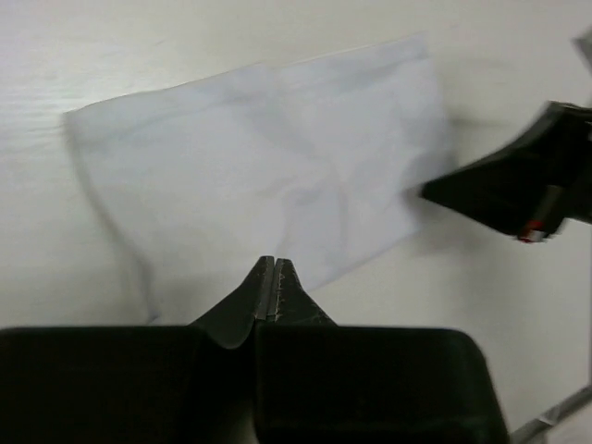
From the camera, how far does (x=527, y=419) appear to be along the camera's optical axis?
0.514 m

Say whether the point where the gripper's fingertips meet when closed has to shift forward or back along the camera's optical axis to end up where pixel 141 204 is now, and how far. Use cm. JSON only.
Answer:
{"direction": "forward", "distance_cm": 9.7}

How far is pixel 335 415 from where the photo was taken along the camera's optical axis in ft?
0.097

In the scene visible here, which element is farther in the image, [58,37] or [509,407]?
[509,407]

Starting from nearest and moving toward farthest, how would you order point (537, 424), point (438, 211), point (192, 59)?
point (192, 59), point (438, 211), point (537, 424)

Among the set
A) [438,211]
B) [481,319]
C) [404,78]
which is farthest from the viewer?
[481,319]

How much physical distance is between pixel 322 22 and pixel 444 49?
0.500ft

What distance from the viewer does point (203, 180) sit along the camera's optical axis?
0.265m

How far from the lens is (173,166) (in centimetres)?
25.5

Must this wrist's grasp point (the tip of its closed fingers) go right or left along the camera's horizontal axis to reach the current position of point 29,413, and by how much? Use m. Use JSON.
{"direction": "left", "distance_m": 0.016}

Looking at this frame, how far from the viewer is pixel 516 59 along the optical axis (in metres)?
0.434

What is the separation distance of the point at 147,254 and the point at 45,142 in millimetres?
92

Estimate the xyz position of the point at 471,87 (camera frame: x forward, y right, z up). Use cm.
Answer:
(39.9, 20.2, 15.3)

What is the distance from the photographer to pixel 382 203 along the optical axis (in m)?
0.349

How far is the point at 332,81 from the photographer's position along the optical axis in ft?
1.022

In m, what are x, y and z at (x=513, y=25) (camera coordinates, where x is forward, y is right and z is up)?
(0.427, 0.268, 0.238)

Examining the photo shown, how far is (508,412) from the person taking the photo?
487 millimetres

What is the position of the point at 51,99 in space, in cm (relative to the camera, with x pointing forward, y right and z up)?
(21.8, -14.4, 7.6)

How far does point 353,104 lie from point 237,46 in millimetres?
114

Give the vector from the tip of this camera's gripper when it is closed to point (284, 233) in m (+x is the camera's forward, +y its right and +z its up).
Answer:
(0.151, 0.002, 0.010)

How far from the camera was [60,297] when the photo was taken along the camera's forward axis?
0.746 feet

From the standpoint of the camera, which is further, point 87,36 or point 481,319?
point 481,319

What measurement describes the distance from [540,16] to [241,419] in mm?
585

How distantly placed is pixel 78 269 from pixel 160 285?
0.174 ft

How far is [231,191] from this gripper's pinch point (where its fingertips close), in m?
0.139

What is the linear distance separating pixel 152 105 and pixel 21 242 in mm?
118

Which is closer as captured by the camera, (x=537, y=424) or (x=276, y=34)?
(x=276, y=34)
